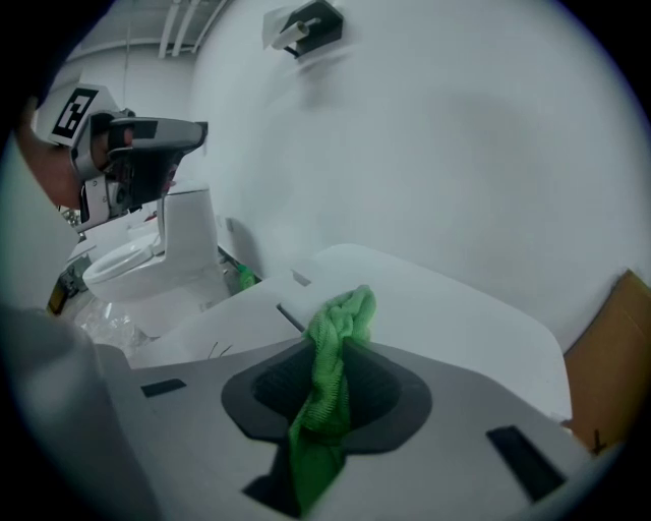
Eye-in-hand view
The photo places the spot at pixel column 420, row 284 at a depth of 19.3cm.
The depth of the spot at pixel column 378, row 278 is 20.8cm.
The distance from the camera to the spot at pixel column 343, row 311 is 11.2cm.
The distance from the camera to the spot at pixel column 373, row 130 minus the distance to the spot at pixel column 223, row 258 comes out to -97.3cm.
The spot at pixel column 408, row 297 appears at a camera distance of 17.4cm.
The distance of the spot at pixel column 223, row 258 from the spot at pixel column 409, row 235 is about 145.8cm.
